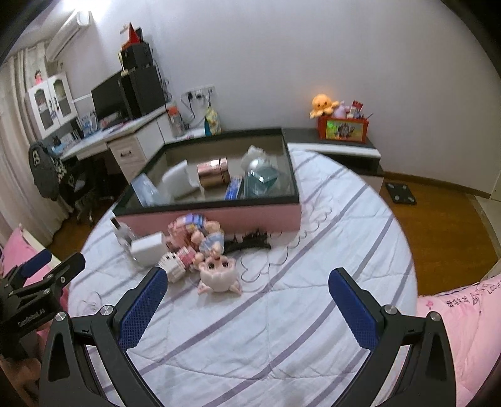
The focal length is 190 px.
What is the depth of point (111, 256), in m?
0.256
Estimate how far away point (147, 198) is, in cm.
25.0
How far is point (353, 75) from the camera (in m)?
0.901
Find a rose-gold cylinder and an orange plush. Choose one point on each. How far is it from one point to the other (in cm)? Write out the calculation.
Rose-gold cylinder: at (213, 172), depth ≈ 32.0 cm
Orange plush: at (322, 105), depth ≈ 98.7 cm
Offset in the image plane ≈ 80.0 cm
Depth offset = 98.7 − 32.0 = 66.7 cm
Straight-line distance = √(offset in the image plane² + depth offset²) = √(80.0² + 66.7²) = 104.2 cm
